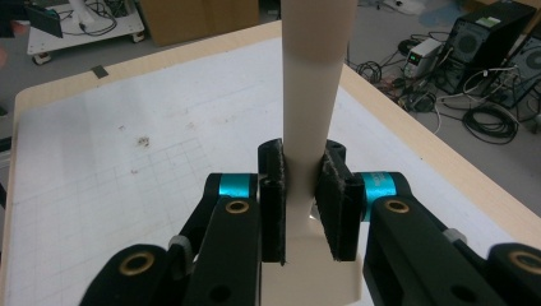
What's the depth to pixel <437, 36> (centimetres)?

184

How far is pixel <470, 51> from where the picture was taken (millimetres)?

1279

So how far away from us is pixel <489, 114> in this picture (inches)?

53

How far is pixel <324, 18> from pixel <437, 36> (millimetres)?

2233

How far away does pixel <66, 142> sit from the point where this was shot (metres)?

0.41

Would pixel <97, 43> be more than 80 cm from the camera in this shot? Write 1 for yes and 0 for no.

1

